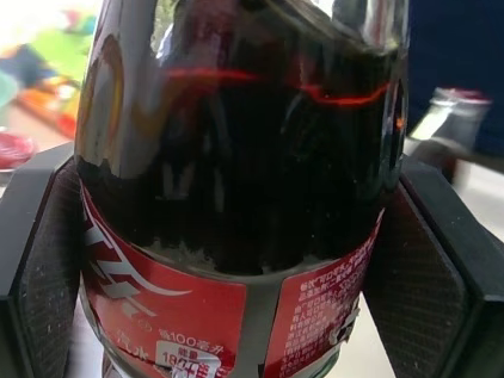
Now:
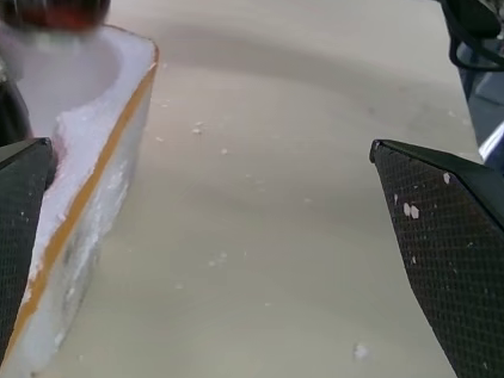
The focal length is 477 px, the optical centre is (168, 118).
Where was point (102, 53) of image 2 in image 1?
hidden
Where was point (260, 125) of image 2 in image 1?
hidden
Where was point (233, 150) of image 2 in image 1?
hidden
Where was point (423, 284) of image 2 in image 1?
on the gripper
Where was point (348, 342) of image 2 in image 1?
out of view
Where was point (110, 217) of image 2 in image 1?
hidden
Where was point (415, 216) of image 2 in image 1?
on the gripper
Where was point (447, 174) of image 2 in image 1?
on the gripper
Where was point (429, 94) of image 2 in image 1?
out of view
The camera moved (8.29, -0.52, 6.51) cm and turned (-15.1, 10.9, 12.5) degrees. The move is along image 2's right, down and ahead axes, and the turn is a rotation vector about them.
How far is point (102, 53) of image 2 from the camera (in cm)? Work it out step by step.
Match in image 1: hidden, so can't triangulate
Depth ~ 26.7 cm
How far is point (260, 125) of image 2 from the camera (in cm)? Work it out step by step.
Match in image 1: hidden, so can't triangulate
Depth ~ 38.2 cm
